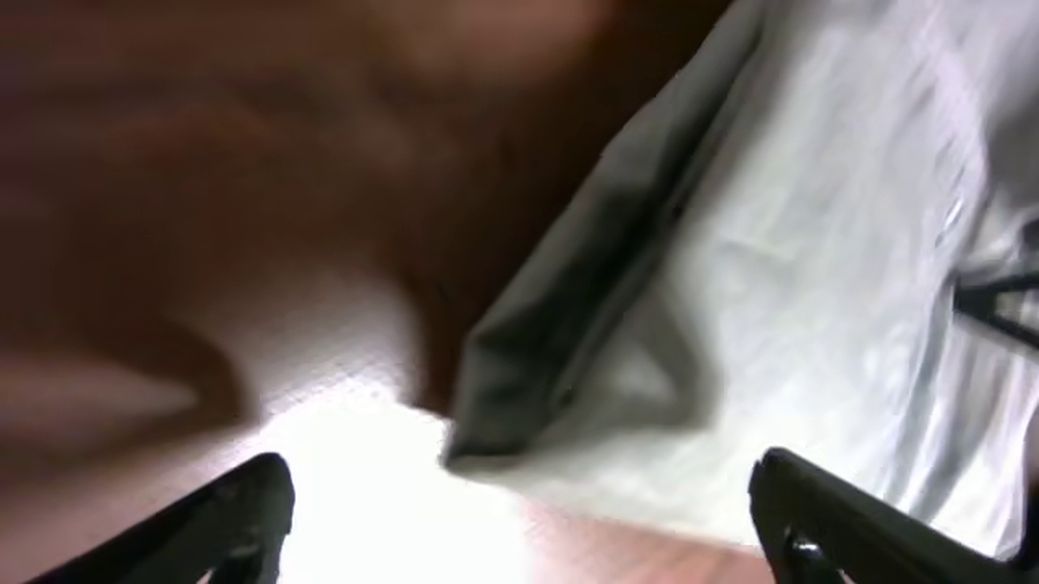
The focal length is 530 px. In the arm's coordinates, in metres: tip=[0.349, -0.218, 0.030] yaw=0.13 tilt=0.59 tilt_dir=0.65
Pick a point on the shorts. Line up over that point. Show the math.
Shorts: pixel (536, 398)
Going straight down, the gripper lands at: (438, 404)
Error right in the image ≈ 0.024 m
Error up in the image ≈ -0.001 m
Image right, in the arm's axes = (cos(yaw), sin(yaw)) = (cos(0.13), sin(0.13)) = (0.992, 0.130)
Image up, in the arm's axes = (-sin(yaw), cos(yaw)) = (-0.130, 0.992)
Move = error right × image right + error up × image up = 0.024 × (0.992, 0.130) + (-0.001) × (-0.130, 0.992) = (0.024, 0.002) m
New position = tip + move = (0.349, -0.218) + (0.024, 0.002) = (0.373, -0.216) m
Length of the move = √(0.024² + 0.002²) = 0.024 m
Lined up to begin with (within 0.02 m)? 0.024 ≥ 0.02, so no
